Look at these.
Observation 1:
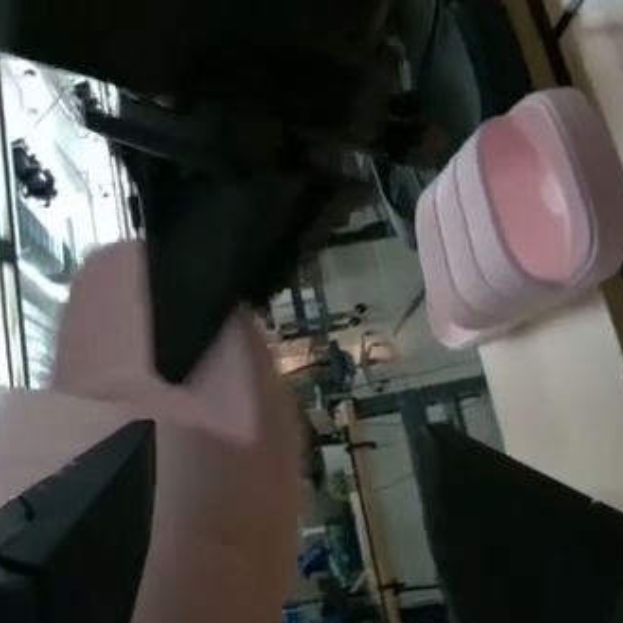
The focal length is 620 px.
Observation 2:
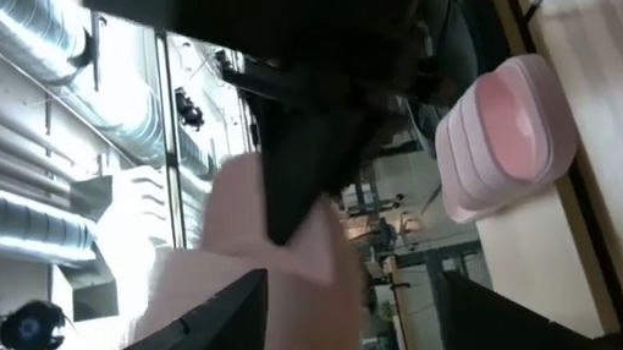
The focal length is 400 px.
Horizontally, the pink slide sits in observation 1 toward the right.
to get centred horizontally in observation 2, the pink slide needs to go left.
